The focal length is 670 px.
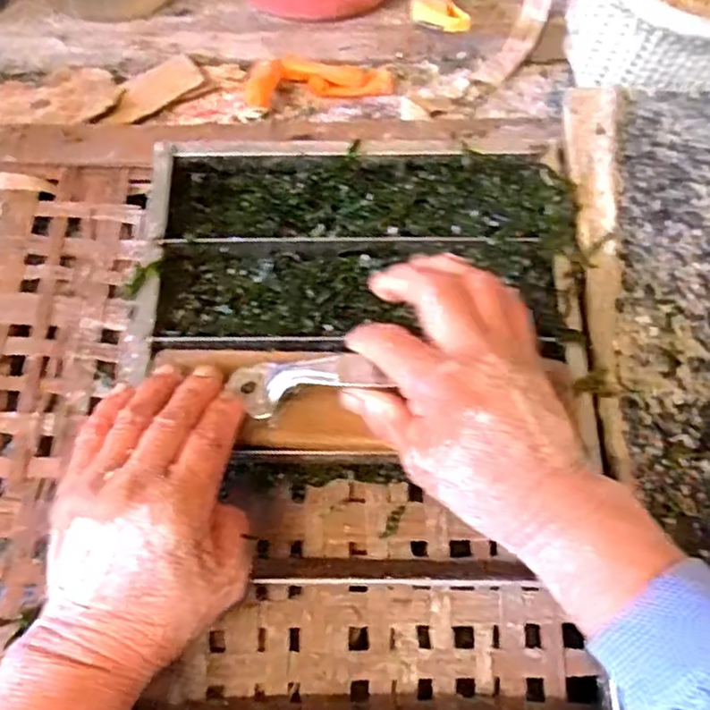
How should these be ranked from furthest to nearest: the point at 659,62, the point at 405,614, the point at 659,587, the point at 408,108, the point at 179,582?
the point at 408,108
the point at 659,62
the point at 405,614
the point at 179,582
the point at 659,587

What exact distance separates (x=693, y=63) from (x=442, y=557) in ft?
1.134

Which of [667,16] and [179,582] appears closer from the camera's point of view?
[179,582]

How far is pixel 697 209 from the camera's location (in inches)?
15.51

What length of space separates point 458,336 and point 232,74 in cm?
34.6

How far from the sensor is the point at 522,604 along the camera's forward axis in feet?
1.111

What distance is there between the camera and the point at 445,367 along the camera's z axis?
0.935 ft

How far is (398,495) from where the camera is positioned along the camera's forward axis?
1.189ft

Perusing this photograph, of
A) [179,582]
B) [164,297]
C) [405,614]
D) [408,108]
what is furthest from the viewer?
[408,108]

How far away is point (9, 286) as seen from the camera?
16.02 inches

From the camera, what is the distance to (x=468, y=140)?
42.2 cm

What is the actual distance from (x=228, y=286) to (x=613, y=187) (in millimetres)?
234

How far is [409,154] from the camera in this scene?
0.420 meters

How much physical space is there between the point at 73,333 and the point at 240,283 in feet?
0.331

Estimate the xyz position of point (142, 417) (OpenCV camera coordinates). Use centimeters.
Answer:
(-9.9, 2.9, 31.4)

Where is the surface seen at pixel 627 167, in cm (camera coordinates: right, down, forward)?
(16.2, -11.2, 40.0)

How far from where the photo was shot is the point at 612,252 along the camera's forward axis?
1.237ft

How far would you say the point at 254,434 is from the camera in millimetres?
338

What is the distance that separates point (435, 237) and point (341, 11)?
23.5cm

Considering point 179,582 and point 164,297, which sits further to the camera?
point 164,297

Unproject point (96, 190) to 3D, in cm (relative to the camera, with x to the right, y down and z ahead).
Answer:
(-17.0, -10.9, 44.2)

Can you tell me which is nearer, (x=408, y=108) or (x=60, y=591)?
(x=60, y=591)

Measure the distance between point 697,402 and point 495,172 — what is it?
18.0cm
